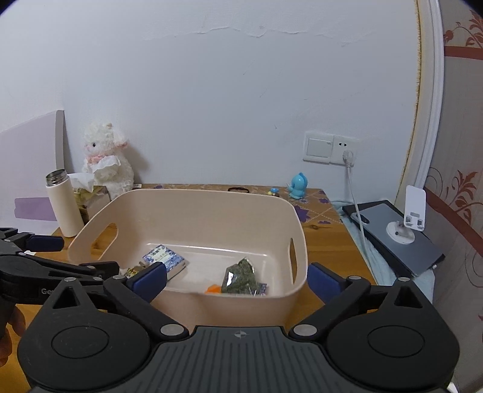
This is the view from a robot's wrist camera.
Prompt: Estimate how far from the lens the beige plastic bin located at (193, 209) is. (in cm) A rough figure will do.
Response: About 39 centimeters

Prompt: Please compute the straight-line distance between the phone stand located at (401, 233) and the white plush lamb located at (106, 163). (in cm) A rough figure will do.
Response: About 84 centimeters

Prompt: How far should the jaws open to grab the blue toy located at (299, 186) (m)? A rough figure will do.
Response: About 0.07 meters

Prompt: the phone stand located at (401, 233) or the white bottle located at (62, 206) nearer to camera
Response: The white bottle

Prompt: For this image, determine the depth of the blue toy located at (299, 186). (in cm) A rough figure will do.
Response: About 59 centimeters

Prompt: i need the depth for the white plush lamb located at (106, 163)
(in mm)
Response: About 518 millimeters

